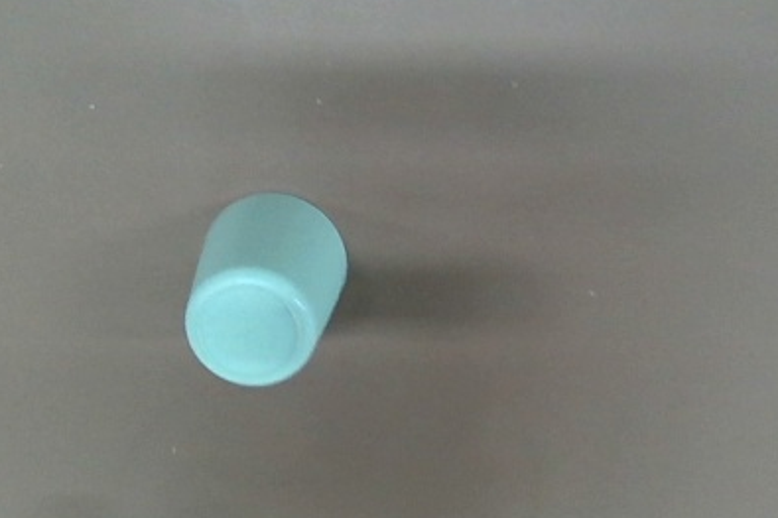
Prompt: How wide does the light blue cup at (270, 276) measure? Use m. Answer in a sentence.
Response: To grasp the light blue cup at (270, 276), the gripper must open about 0.062 m.

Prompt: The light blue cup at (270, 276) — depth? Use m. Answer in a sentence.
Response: Measured from the camera, the light blue cup at (270, 276) is 0.319 m away.

